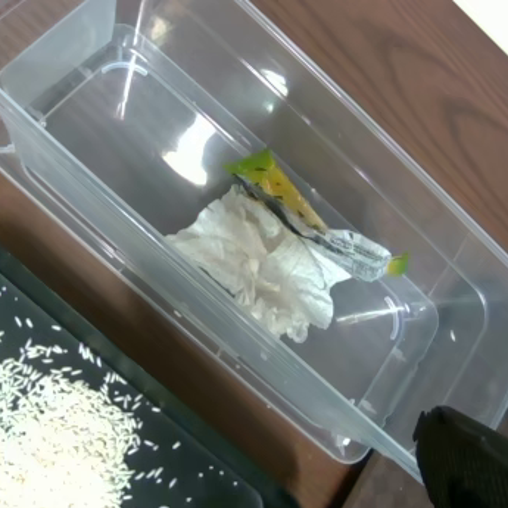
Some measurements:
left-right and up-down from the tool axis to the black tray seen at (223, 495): Right: 0.6 in, down: 7.5 in
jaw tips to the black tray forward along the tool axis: 5.3 in
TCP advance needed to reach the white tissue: 7.8 in
